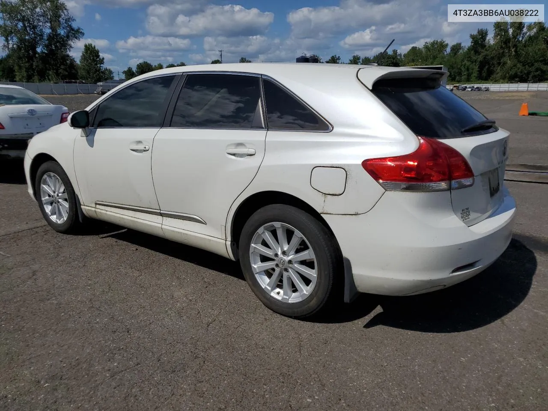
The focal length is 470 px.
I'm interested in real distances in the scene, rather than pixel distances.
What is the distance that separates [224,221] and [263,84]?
1.05 meters

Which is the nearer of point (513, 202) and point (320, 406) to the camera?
point (320, 406)

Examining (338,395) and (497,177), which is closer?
(338,395)

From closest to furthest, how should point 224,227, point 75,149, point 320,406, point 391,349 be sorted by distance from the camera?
1. point 320,406
2. point 391,349
3. point 224,227
4. point 75,149

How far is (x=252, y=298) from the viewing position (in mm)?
3629

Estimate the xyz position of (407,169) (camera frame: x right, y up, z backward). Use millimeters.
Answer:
(766, 205, -2688)

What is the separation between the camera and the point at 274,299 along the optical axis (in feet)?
10.9

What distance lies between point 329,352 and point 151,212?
2.03m

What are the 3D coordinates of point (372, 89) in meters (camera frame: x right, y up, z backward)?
(0.64, 0.75, -3.03)

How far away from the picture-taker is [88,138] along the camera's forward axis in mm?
4484

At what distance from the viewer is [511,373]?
2.65 m

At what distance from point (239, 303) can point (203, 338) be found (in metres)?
0.53

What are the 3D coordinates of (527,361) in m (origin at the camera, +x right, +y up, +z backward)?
(1.50, -0.92, -2.77)

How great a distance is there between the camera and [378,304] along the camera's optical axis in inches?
137

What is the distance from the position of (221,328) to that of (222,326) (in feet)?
0.08

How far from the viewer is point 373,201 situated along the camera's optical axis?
2.74 meters

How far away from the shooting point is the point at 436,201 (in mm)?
2711

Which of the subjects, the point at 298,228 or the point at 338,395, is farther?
the point at 298,228

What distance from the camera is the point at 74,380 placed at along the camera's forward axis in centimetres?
264

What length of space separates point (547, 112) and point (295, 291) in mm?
21504

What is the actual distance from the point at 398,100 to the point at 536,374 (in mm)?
1807

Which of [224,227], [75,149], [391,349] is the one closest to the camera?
[391,349]

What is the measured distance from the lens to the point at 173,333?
3123 millimetres
